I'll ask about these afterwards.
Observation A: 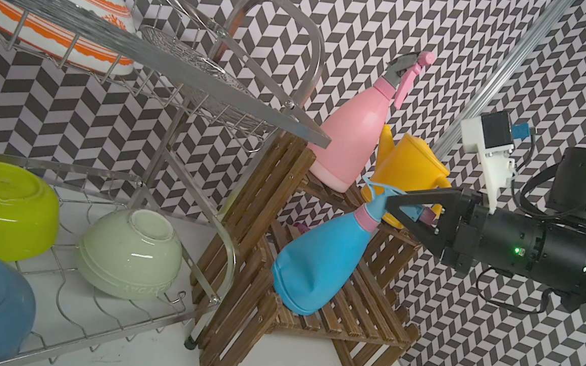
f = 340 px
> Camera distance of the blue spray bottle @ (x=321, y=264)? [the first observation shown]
383 mm
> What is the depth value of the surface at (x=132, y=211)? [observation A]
400 mm
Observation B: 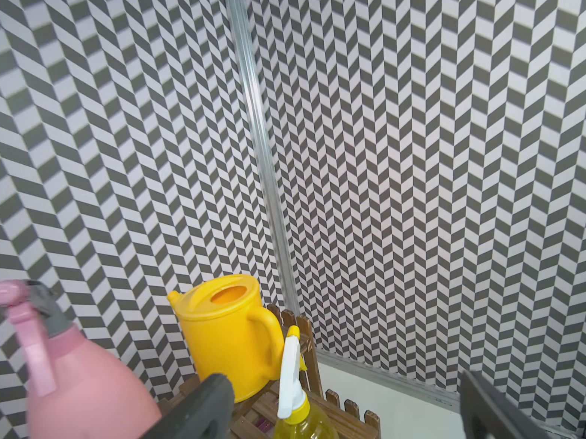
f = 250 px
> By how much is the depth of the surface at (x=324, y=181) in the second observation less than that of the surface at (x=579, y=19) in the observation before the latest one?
115 mm
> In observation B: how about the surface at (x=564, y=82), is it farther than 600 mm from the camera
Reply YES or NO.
NO
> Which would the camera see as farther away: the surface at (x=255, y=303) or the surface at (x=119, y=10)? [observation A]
the surface at (x=255, y=303)
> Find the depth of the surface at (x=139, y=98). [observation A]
576 mm
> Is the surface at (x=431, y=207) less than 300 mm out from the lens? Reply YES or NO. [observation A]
NO
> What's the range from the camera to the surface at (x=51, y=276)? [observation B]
387 mm
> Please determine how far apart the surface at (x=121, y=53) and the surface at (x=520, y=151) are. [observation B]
666 mm
